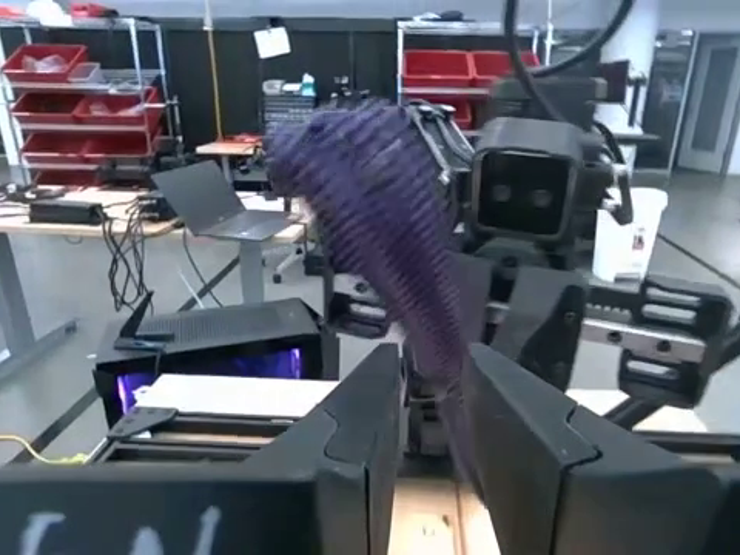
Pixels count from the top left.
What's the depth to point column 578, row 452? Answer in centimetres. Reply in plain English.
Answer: The distance from the camera to point column 578, row 452 is 6.0 centimetres.
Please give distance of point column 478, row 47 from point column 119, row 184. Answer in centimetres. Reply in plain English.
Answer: The straight-line distance between point column 478, row 47 and point column 119, row 184 is 274.5 centimetres.
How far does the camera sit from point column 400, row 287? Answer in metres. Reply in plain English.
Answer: The camera sees point column 400, row 287 at a depth of 0.128 metres.
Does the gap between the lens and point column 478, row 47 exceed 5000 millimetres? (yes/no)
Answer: No
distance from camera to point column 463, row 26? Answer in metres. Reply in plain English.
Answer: The camera sees point column 463, row 26 at a depth of 3.716 metres.
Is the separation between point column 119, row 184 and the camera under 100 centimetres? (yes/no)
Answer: No
